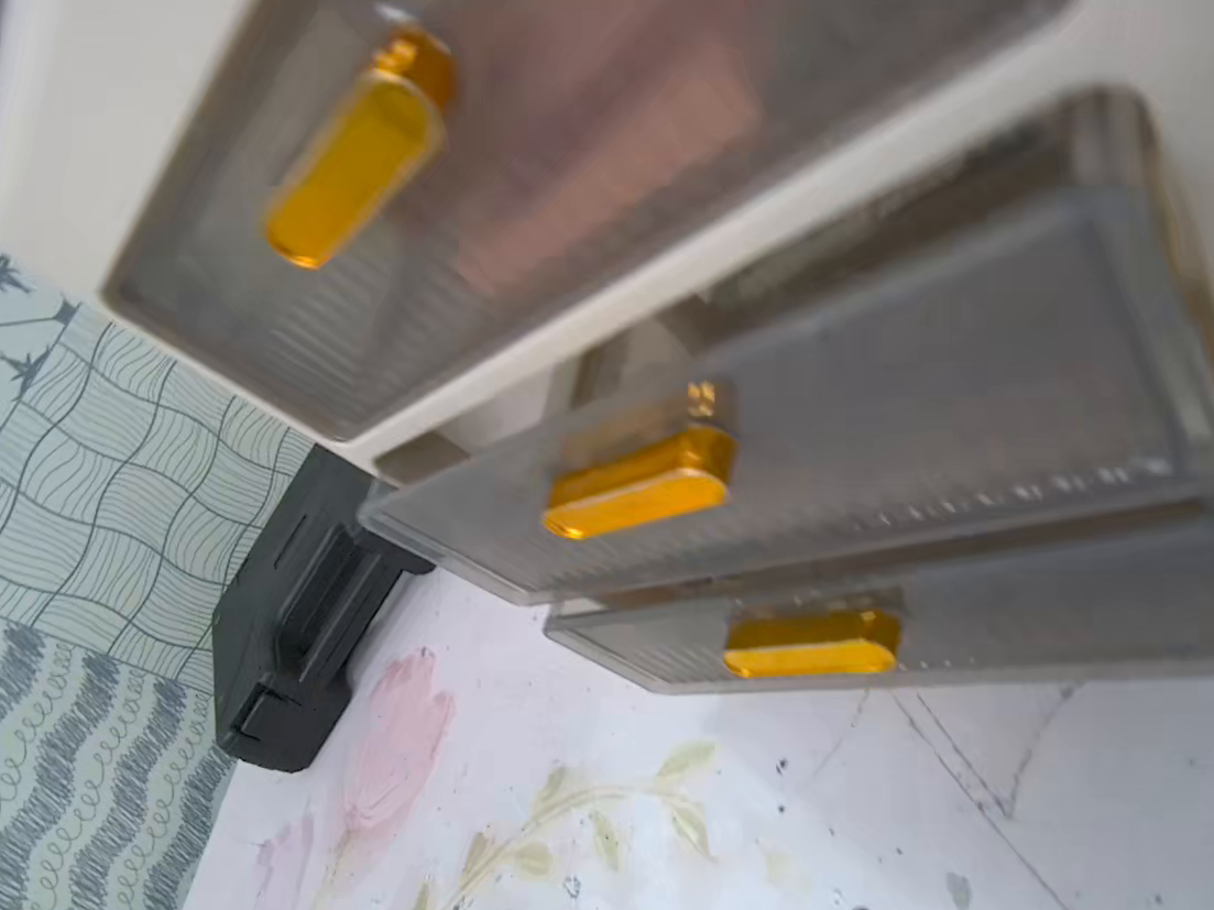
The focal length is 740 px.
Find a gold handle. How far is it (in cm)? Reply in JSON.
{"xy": [801, 644], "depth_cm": 19.0}
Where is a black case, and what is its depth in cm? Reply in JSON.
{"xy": [303, 599], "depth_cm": 50.7}
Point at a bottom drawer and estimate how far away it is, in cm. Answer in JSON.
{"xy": [1132, 603], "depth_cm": 15.5}
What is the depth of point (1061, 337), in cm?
10.5
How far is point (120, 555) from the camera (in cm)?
62.4
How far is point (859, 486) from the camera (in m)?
0.146
